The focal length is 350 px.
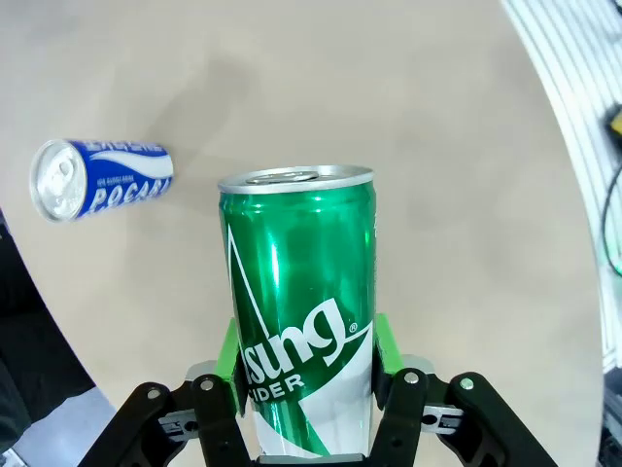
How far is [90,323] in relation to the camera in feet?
1.120

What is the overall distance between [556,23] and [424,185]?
0.392 meters

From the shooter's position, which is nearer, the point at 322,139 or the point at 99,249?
the point at 322,139

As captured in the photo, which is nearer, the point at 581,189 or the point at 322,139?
the point at 322,139

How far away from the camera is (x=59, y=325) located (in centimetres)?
34.5

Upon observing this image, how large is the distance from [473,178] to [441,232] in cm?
5.7

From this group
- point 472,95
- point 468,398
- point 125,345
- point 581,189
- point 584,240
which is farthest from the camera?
point 581,189

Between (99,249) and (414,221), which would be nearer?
(414,221)

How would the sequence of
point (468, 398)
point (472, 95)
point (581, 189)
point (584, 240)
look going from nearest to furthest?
point (468, 398) < point (472, 95) < point (584, 240) < point (581, 189)

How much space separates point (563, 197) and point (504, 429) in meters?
0.307

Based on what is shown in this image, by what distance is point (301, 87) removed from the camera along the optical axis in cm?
28.0

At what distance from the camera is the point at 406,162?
29.0 cm

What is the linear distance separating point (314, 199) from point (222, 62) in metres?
0.247

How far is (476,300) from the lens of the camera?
314 mm

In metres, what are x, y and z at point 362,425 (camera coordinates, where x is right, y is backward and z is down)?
(0.021, -0.124, 0.072)

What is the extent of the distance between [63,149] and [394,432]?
220mm

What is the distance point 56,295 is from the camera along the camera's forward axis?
1.105 ft

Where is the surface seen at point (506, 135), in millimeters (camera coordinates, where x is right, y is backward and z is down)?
(181, -278, -95)

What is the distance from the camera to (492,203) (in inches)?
11.55

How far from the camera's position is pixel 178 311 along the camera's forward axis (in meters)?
0.331

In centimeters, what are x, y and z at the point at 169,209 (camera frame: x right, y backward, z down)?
(-12.9, -30.8, -2.8)

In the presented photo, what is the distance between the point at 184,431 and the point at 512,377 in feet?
1.224

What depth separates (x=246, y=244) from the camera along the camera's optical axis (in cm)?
9.9
